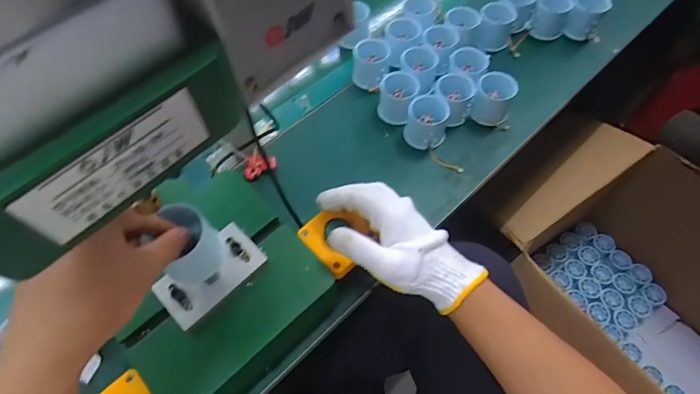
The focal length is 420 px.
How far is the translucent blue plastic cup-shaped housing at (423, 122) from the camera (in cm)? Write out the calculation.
Endpoints: (425, 94), (425, 150)
Physical span: about 7.5 cm
Span in pixels = 150 - 94 = 56 px
Distance = focal length * physical span / span in pixels = 420 * 7.5 / 56 = 56.2 cm
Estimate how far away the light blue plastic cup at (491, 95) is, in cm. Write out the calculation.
Endpoints: (501, 71), (487, 126)
Physical span: about 8.0 cm
Span in pixels = sqrt((501 - 487)^2 + (126 - 71)^2) = 57 px
Distance = focal length * physical span / span in pixels = 420 * 8.0 / 57 = 58.9 cm
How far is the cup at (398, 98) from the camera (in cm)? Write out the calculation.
Endpoints: (399, 70), (399, 125)
Physical span: about 7.6 cm
Span in pixels = 125 - 70 = 55 px
Distance = focal length * physical span / span in pixels = 420 * 7.6 / 55 = 58.0 cm
